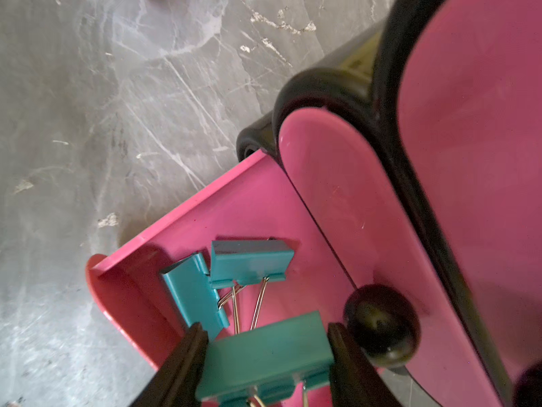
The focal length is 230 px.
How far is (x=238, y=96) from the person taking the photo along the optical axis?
17.4 centimetres

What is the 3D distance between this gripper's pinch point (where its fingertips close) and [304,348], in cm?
1.9

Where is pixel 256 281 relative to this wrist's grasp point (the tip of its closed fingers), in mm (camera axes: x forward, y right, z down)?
(62, -7, -1)

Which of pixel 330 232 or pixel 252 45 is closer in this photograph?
pixel 330 232

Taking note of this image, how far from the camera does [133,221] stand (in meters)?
0.143

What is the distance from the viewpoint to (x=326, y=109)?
0.239 feet

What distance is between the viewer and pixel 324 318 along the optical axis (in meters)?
0.187

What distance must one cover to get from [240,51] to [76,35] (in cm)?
10.3

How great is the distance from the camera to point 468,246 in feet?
0.204

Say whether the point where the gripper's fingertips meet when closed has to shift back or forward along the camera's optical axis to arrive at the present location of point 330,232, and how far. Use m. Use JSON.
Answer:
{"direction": "forward", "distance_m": 0.020}

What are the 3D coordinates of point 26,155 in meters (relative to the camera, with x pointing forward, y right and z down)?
(0.121, -0.135, -0.024)

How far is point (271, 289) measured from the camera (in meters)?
0.170

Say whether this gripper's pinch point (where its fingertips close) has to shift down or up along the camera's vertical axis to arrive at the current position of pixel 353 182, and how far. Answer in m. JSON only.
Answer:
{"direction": "up", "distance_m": 0.058}

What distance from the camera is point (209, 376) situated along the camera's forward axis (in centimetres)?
8.0

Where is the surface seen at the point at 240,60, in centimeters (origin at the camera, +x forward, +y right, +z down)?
(17.5, -2.3, -10.2)

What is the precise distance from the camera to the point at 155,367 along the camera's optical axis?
0.340 feet

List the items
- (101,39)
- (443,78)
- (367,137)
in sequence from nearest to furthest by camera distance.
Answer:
(443,78), (367,137), (101,39)

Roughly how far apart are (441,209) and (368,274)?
2.23 inches

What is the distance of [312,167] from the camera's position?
0.093 meters

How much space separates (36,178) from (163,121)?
0.076 m

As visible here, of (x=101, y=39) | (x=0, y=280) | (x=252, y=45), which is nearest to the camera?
(x=0, y=280)

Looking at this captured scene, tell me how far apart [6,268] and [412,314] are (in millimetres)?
200

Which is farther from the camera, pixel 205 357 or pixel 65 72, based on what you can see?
pixel 65 72

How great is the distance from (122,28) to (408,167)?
179mm

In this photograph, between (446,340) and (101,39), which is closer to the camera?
(446,340)

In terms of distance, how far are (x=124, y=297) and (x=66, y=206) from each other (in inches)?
2.47

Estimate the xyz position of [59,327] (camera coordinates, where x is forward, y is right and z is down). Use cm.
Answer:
(12.6, -12.2, 6.6)
